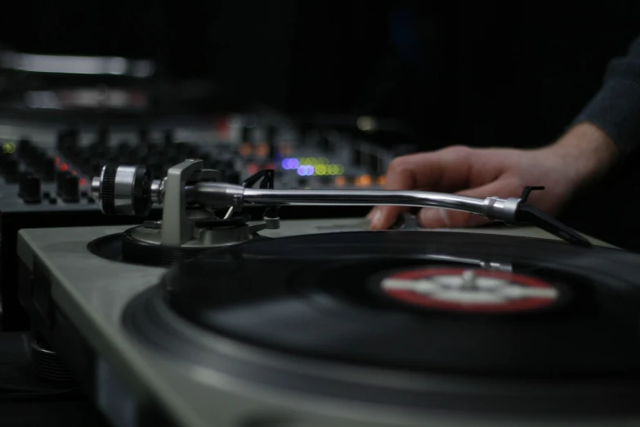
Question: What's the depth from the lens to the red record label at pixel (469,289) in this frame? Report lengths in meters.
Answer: 0.669

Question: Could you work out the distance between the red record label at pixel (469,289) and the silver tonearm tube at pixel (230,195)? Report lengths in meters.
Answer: 0.199

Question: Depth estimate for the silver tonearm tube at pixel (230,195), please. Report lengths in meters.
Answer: 0.805

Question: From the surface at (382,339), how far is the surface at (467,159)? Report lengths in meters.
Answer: 0.419

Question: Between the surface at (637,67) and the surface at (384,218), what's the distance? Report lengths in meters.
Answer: 0.363

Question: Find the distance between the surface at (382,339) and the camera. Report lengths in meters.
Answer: 0.599

